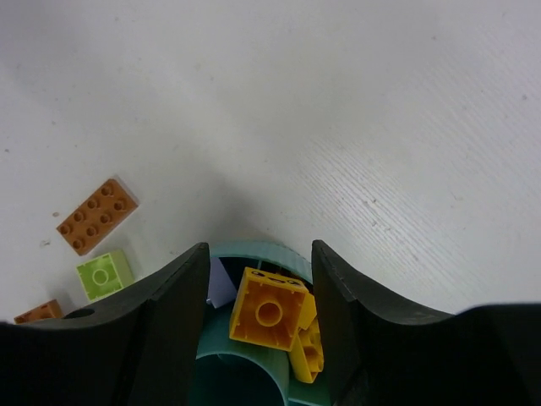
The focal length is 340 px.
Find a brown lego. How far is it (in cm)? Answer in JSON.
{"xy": [110, 205], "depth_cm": 27.6}
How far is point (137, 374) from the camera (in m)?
0.068
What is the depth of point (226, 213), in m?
0.280
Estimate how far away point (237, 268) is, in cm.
22.6
